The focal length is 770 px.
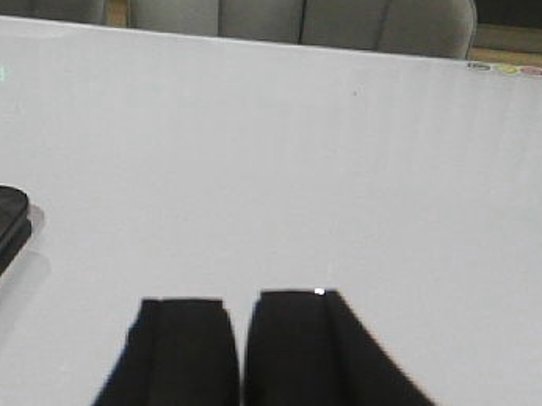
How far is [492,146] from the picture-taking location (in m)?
0.69

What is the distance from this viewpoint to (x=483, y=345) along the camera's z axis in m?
0.45

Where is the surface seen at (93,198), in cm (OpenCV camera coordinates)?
(-12.7, -0.3, 54.5)

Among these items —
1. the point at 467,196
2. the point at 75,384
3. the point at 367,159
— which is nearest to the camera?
the point at 75,384

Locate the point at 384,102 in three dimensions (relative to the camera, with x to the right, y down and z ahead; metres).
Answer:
(0.110, -0.097, 0.750)

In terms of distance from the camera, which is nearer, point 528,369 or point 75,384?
point 75,384

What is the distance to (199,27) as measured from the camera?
1.14 metres

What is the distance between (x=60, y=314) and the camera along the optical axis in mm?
431

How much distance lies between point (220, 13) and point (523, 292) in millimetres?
774

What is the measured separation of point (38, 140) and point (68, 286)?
0.661 ft

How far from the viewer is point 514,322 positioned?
47.2cm

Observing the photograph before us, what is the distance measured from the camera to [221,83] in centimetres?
75.9

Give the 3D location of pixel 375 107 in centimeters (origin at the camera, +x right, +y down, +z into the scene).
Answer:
(9.9, -9.2, 74.0)

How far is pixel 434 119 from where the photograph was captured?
0.73m

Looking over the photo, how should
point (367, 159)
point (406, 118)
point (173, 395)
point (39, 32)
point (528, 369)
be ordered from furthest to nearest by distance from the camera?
point (39, 32) > point (406, 118) > point (367, 159) > point (528, 369) > point (173, 395)

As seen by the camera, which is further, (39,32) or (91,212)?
(39,32)

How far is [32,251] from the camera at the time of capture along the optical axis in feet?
1.58

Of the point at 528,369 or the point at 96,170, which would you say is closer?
the point at 528,369

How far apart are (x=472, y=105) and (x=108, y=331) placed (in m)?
0.47

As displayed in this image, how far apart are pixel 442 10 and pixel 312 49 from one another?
0.26m

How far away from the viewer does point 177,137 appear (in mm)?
644

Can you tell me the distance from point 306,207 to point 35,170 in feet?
0.67

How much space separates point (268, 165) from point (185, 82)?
18.7 cm
